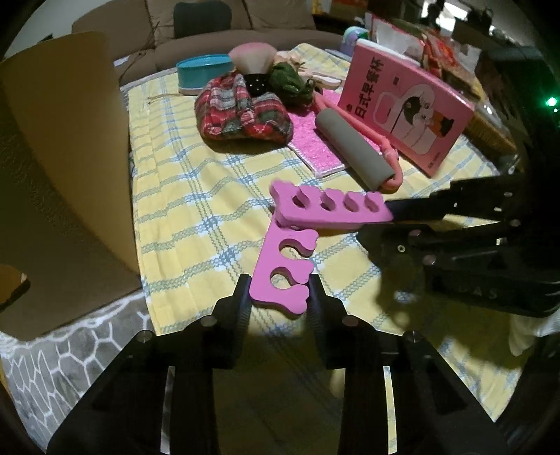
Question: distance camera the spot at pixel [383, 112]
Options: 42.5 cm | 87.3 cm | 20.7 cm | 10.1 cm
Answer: 20.7 cm

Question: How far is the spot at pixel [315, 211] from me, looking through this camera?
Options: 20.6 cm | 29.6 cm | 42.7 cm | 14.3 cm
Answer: 14.3 cm

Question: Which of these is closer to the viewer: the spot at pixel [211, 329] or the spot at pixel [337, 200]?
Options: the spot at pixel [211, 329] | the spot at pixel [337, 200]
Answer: the spot at pixel [211, 329]

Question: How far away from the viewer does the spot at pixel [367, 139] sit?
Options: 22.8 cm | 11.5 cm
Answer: 22.8 cm

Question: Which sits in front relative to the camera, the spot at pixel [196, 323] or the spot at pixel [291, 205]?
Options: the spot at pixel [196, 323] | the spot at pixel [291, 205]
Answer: the spot at pixel [196, 323]

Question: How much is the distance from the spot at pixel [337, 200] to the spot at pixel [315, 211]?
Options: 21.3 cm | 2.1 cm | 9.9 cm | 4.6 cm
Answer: 2.1 cm

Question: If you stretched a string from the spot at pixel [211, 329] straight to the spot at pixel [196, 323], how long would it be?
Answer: 0.7 cm

